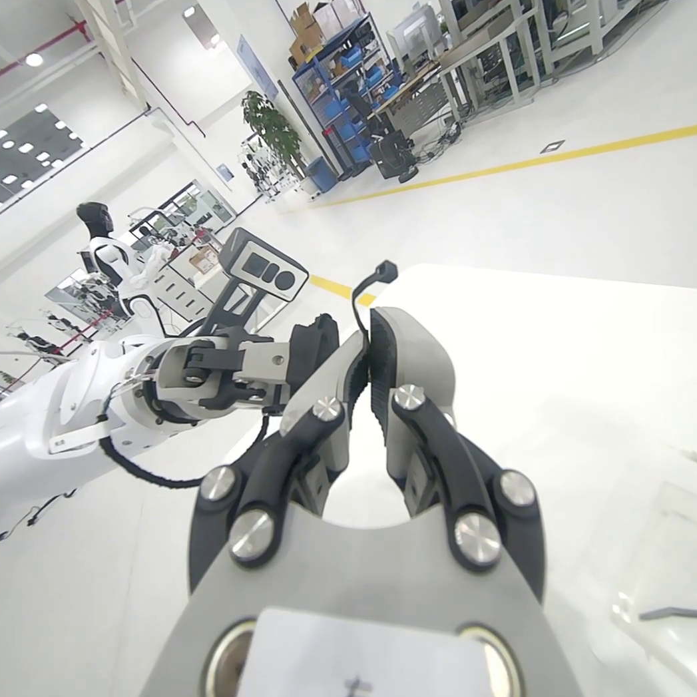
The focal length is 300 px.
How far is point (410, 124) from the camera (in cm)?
358.8
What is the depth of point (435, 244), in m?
2.121
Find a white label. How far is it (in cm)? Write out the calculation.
Pixel: (301, 655)
Opposite edges: (249, 654), (484, 654)
Span in pixels = 484 - 249 = 235 px
Physical span ~ 3.5 cm
Distance = focal length * physical span / span in pixels = 300 * 3.5 / 235 = 4.5 cm
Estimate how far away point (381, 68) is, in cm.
382.6
